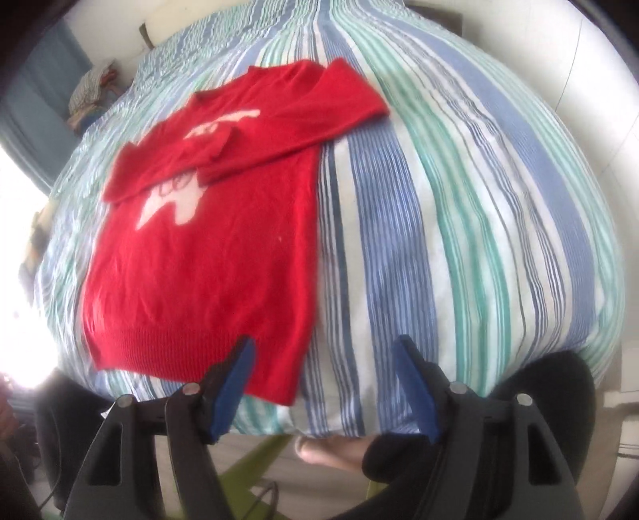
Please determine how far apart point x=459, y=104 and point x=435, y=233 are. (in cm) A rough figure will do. About 21 cm
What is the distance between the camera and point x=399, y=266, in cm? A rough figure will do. About 17 cm
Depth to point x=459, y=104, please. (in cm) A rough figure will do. About 22 cm
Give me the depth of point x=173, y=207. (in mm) About 231 mm
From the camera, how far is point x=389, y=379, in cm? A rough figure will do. About 16 cm
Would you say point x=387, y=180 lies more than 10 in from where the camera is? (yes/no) No
